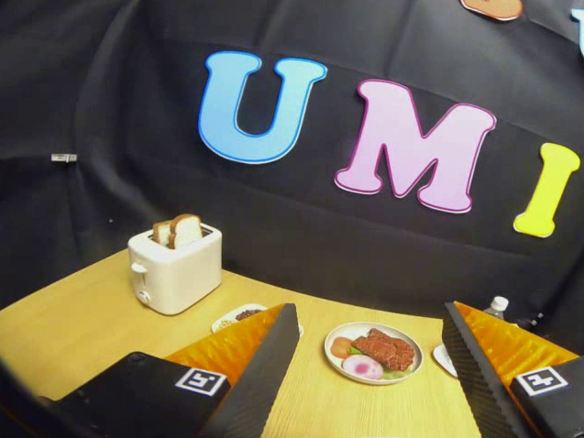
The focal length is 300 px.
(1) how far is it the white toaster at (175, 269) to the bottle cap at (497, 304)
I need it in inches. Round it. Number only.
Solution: 24
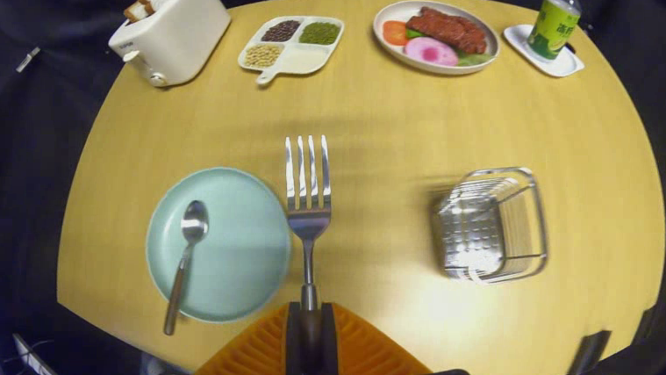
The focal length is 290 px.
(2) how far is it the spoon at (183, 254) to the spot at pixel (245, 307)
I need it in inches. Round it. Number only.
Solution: 5
